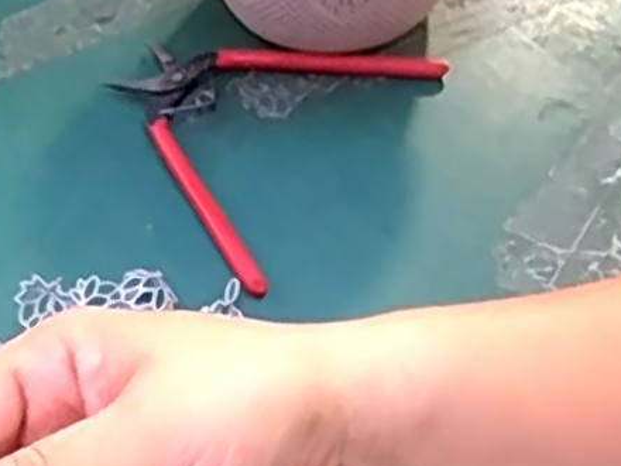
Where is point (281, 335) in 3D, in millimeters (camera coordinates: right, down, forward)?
(-7, 26, 236)

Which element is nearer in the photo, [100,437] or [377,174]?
[100,437]

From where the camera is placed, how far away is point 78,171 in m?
0.410

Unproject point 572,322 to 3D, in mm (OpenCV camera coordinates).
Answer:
(71, 25, 264)

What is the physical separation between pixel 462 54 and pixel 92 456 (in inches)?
12.33

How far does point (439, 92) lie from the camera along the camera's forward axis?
1.456 feet

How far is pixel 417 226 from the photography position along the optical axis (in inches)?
15.79

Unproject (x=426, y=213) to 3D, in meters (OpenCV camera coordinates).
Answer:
(0.048, -0.008, 0.405)

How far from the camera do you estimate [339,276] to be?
38.1 cm

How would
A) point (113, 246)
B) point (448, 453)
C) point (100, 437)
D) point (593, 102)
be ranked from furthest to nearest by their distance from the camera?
point (593, 102) > point (113, 246) > point (448, 453) > point (100, 437)

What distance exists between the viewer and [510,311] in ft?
0.874

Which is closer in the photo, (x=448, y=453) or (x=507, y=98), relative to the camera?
(x=448, y=453)

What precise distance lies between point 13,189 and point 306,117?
13.4cm

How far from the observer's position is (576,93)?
0.444 meters

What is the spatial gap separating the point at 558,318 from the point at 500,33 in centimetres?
23.7

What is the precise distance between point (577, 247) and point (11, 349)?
0.810ft

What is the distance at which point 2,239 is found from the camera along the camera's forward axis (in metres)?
0.387

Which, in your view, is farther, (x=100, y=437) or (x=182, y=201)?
(x=182, y=201)

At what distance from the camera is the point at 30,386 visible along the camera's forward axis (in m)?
0.218

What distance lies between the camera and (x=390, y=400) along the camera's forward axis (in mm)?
233

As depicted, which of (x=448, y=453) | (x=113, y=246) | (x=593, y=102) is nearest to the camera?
(x=448, y=453)

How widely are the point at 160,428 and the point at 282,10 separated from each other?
26.4 centimetres

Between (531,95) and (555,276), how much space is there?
0.100 m
